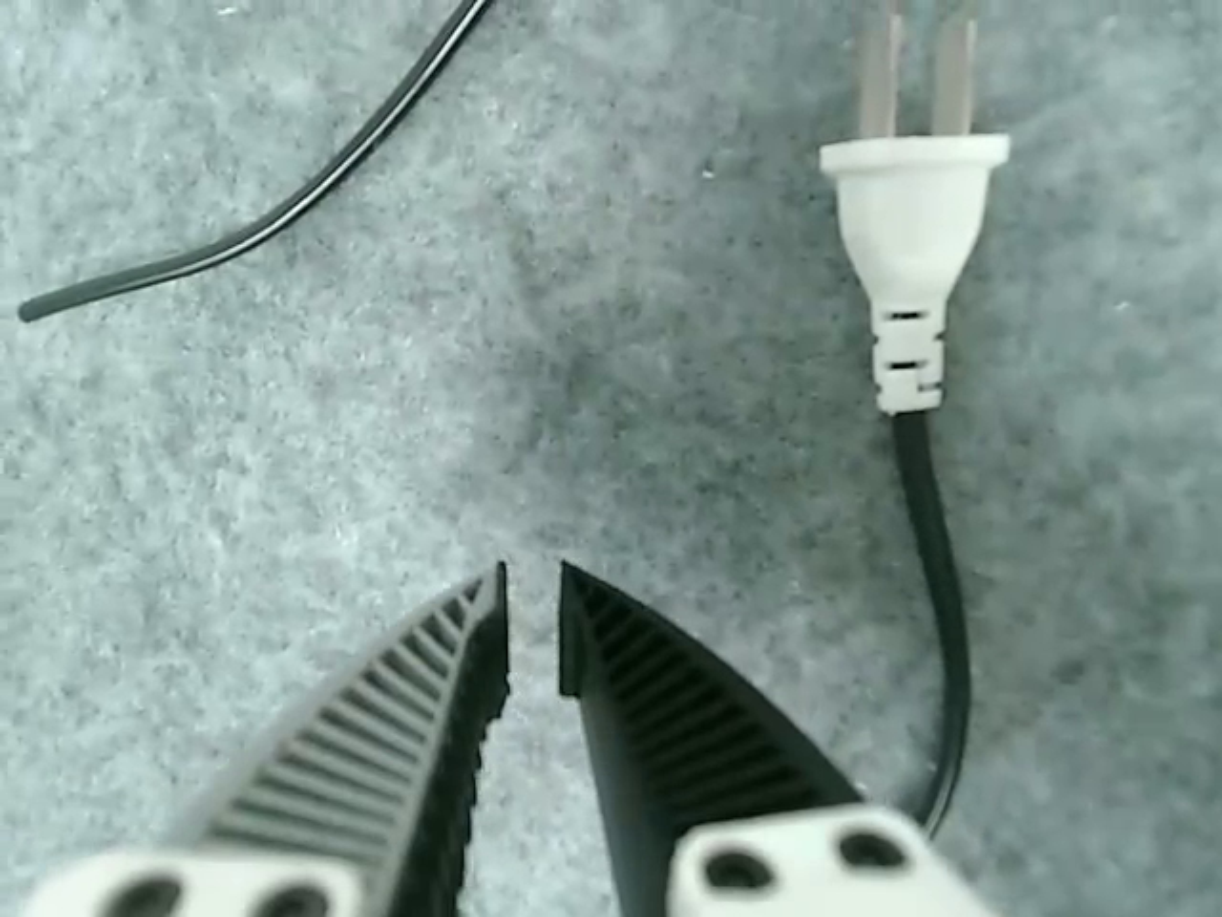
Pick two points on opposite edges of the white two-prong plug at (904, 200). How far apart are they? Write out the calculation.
Real span ≈ 2.1 cm
Opposite edges: (835, 181), (982, 221)
Apparent span = √((982 - 835)² + (221 - 181)²) = 152 px
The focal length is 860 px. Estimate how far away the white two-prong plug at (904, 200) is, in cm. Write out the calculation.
Depth = focal length × real span / apparent span = 860 × 2.1 / 152 = 11.9 cm
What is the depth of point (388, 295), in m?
0.16
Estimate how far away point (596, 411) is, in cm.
14.6
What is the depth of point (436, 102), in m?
0.15
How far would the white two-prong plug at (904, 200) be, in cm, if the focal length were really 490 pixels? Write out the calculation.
Depth = focal length × real span / apparent span = 490 × 2.1 / 152 = 6.8 cm
